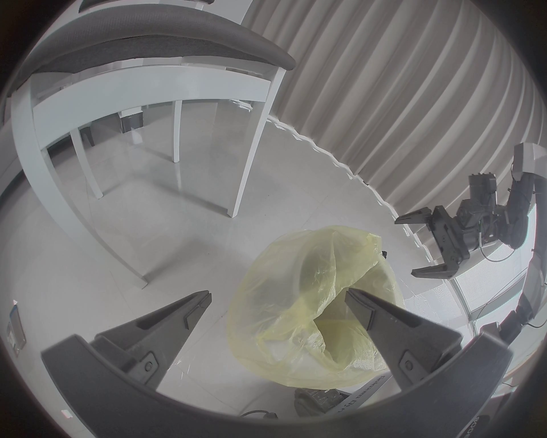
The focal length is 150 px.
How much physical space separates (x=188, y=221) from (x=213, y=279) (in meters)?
0.198

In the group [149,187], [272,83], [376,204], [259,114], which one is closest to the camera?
[272,83]

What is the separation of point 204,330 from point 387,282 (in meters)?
0.401

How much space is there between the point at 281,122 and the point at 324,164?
0.673 m

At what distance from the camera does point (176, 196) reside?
1.480ft

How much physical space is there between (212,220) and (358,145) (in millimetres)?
1262

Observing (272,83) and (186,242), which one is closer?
(272,83)

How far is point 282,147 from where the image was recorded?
0.988 meters

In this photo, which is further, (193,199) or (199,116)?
(199,116)

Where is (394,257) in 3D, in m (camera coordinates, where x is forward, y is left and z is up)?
(0.726, -0.732, -0.228)

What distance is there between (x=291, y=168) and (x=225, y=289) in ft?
2.393

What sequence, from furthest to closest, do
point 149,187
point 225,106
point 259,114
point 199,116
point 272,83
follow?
point 225,106 → point 199,116 → point 149,187 → point 259,114 → point 272,83

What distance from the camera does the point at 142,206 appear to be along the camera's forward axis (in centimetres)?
37.8

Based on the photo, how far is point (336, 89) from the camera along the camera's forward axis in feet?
2.974

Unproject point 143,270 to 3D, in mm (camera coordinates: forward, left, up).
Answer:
(288, 333, -129)

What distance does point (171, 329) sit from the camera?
0.167ft

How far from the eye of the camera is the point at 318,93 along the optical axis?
96.7cm

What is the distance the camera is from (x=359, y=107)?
2.929 ft

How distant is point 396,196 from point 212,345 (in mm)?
1515

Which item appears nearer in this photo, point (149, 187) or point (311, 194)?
point (149, 187)

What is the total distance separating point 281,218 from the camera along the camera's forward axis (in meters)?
0.567

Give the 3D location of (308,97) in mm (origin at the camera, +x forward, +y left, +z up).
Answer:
(1067, -309, 1096)

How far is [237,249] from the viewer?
42.9 centimetres
